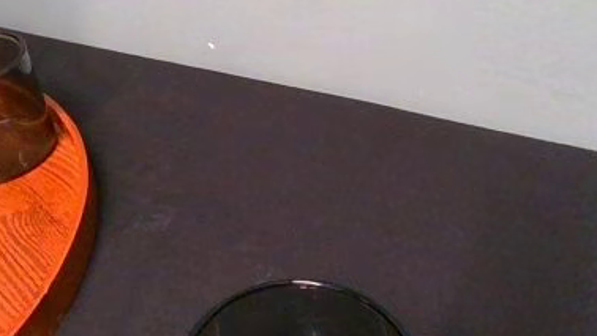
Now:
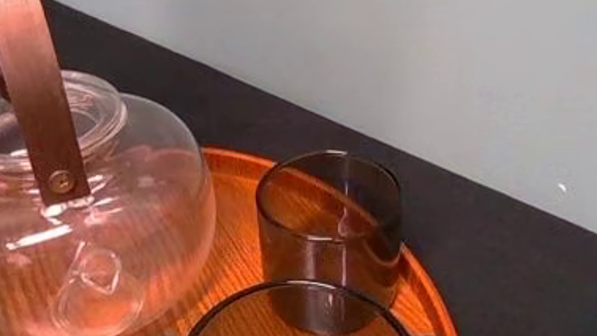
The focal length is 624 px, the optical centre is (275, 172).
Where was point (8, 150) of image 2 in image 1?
out of view
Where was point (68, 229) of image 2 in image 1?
out of view
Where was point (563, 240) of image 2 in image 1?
[207, 85]
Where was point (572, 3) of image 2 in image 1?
out of view
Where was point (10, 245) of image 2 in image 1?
out of view
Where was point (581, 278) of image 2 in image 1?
[214, 107]
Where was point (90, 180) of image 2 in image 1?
out of view
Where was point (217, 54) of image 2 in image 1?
out of view
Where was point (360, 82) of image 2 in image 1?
out of view
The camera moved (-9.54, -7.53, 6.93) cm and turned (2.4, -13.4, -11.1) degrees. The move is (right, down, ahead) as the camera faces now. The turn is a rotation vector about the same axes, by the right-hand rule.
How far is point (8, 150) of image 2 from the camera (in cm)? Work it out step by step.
Same point in image 1: out of view, so can't triangulate
Depth ≈ 26.3 cm
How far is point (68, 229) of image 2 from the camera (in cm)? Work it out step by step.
Same point in image 1: out of view, so can't triangulate
Depth ≈ 25.3 cm
